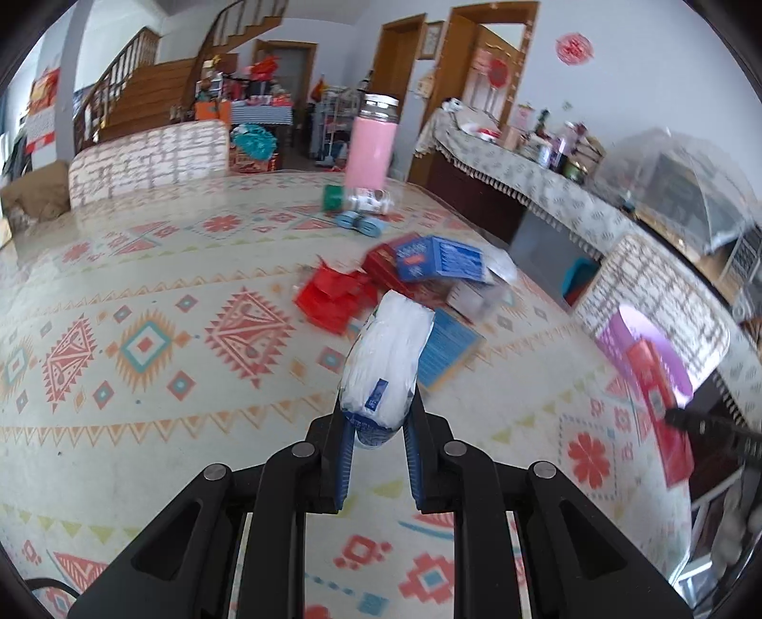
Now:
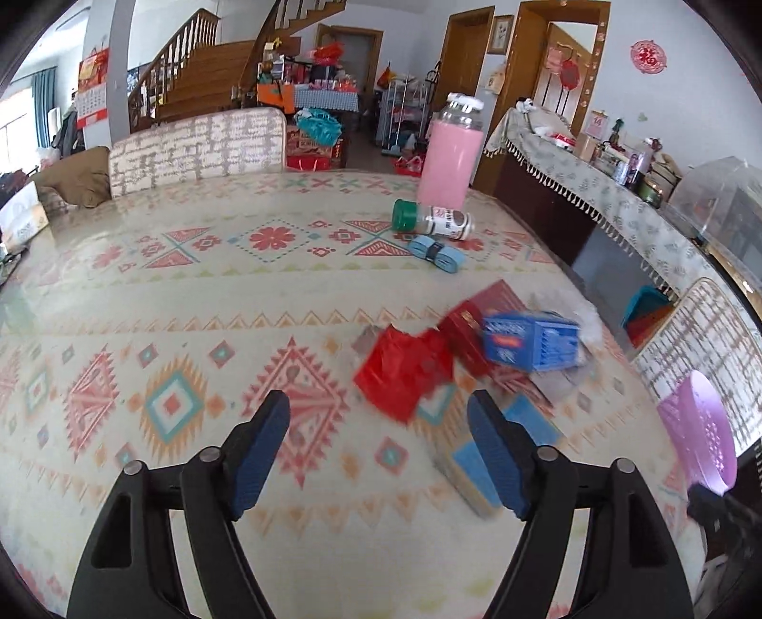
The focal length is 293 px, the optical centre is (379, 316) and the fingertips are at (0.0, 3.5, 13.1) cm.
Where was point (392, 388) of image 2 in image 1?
[327, 309]
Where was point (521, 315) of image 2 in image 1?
[422, 238]
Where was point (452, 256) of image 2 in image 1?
[374, 223]
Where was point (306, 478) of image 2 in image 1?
[261, 381]
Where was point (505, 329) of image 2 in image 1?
[411, 251]
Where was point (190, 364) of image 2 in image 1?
[160, 314]
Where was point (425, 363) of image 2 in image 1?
[352, 290]
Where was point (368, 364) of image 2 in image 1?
[306, 290]
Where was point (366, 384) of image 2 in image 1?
[306, 307]
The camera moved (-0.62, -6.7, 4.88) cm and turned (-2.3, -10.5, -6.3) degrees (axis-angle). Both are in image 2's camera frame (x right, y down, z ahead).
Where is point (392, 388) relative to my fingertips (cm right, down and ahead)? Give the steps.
In image 1: (327, 309)
Lens distortion: small
Corrected for the turn = (327, 309) rotated by (2.3, 10.5, 6.3) degrees = (383, 295)
Parallax in y = 295 − 388 = -93 px
Pixels from centre = 295 − 316 = -21 px
Depth = (focal length × move down − pixels from centre × move ahead) ÷ parallax = (293 × (-6.7) − (-21) × 4.88) ÷ (-93) = (-1963.1 − (-102.48)) ÷ (-93) = -1860.62 ÷ (-93) = 20.0 cm
Right of the camera = (x − centre x) × depth ÷ focal length = (392 − 379) × 20.0 ÷ 293 = 0.9 cm
Down from the camera = (y − centre y) × depth ÷ focal length = (388 − 316) × 20.0 ÷ 293 = 4.9 cm
Offset = (right, down, depth) − fingertips = (0.9, 4.9, 20.0) − (0.0, 3.5, 13.1) = (0.9, 1.4, 6.9) cm
Between the fingers? no
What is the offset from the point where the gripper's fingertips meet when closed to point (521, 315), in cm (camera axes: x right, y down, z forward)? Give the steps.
In image 1: (422, 238)
Lens distortion: small
Corrected for the turn = (422, 238) rotated by (2.3, 10.5, 6.3) degrees = (489, 230)
Parallax in y = 230 − 315 = -85 px
Pixels from centre = 230 − 316 = -86 px
Depth = (focal length × move down − pixels from centre × move ahead) ÷ parallax = (293 × (-6.7) − (-86) × 4.88) ÷ (-85) = (-1963.1 − (-419.68)) ÷ (-85) = -1543.42 ÷ (-85) = 18.2 cm
Right of the camera ≈ 9.6 cm
Down from the camera ≈ 0.0 cm
Offset = (right, down, depth) − fingertips = (9.6, 0.0, 18.2) − (0.0, 3.5, 13.1) = (9.6, -3.5, 5.1) cm
Between the fingers? no
